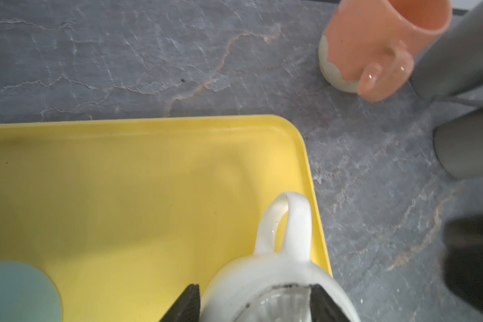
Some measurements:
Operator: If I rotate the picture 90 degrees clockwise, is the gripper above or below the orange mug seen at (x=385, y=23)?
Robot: Above
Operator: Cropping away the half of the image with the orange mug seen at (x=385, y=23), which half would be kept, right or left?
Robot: Left
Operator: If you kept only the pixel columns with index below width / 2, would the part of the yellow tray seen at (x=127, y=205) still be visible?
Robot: Yes
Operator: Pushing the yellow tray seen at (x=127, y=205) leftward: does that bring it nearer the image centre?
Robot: No
